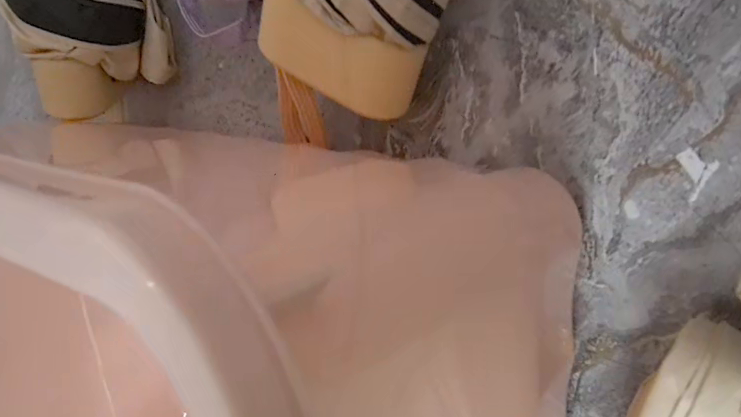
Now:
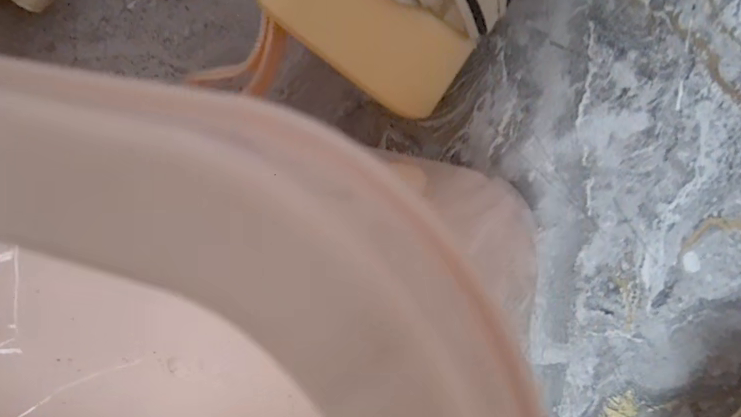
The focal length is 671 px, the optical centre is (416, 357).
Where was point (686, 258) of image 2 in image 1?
[626, 206]
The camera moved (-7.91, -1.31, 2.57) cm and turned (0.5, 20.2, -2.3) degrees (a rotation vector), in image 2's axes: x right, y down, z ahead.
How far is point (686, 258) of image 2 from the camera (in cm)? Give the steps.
In image 1: (626, 206)
Lens distortion: small, but non-square pixels can throw off triangulation
Estimated depth ~ 17.5 cm
